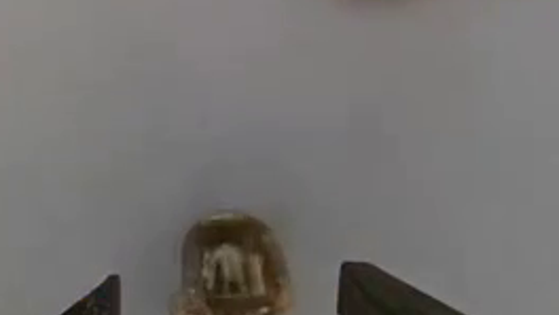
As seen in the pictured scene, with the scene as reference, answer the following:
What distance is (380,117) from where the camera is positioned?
12.9 cm

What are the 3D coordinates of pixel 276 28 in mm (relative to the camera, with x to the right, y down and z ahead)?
(-1, -23, 124)

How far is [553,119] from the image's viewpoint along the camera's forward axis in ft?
0.438

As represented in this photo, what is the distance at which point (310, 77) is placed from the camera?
12.6cm

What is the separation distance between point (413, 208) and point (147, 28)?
58mm

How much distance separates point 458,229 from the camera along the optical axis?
5.24 inches

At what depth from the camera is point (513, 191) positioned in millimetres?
134

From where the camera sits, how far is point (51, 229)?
122 millimetres

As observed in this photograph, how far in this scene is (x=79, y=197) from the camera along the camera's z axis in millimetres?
122

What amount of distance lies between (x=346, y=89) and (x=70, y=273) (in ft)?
0.199

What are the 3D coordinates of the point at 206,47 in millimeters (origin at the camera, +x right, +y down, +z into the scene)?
(-13, -20, 123)

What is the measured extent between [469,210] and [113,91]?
2.69 inches

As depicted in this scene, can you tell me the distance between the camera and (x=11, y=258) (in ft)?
0.398

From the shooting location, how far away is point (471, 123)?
0.131 m

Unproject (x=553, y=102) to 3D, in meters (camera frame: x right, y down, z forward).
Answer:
(0.048, -0.010, 0.133)

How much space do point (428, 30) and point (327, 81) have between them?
20 millimetres

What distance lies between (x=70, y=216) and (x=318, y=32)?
0.056 metres
